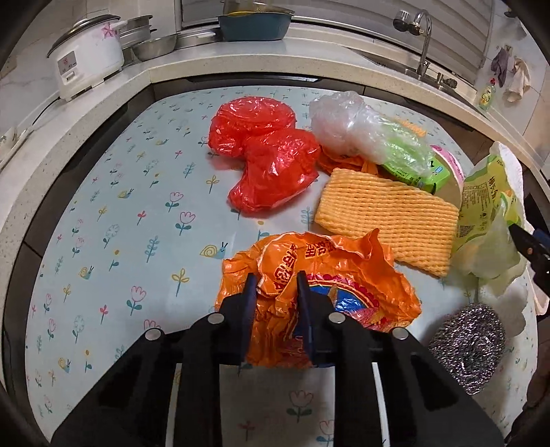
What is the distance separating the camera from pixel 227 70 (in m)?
0.352

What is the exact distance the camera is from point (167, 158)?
225 millimetres

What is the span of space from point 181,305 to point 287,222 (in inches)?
4.12

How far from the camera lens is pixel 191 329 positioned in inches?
2.71

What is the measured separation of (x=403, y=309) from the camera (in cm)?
9.9

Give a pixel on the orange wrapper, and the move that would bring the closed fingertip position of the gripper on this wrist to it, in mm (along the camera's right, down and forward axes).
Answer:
(343, 275), offset (40, -4, -14)

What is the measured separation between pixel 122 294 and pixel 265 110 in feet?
0.688

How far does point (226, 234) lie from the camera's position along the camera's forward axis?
0.164m

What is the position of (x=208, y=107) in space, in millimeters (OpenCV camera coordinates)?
(-116, -199, 313)

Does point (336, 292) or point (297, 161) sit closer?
point (336, 292)

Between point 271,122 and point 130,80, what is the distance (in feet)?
1.181

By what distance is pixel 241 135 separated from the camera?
7.28 inches

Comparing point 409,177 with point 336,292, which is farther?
point 409,177

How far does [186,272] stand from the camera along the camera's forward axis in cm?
14.4

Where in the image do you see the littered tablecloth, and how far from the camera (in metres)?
[113, 213], 0.175 metres

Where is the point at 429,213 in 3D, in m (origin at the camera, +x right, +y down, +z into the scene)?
(0.134, -0.008, 0.149)

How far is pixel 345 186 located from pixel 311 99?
257 millimetres

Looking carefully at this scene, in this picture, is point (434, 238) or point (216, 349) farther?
point (434, 238)

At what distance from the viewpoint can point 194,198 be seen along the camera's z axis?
186mm
